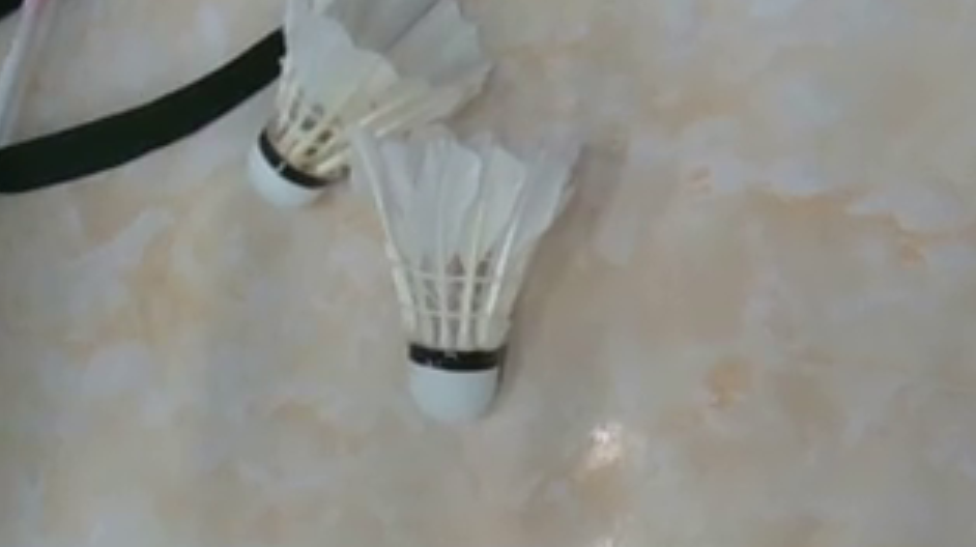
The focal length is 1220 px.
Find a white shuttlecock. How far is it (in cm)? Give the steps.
Position in the image: (352, 69)
Opposite edges: (283, 64), (461, 105)
Size in pixels = √((461 - 283)² + (105 - 64)²) = 183 px
Real size ≈ 5.4 cm
Distance = focal length · real size / size in pixels = 1220 · 5.4 / 183 = 36.0 cm
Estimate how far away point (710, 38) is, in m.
0.347
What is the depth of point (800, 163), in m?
0.332
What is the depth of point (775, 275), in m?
0.333
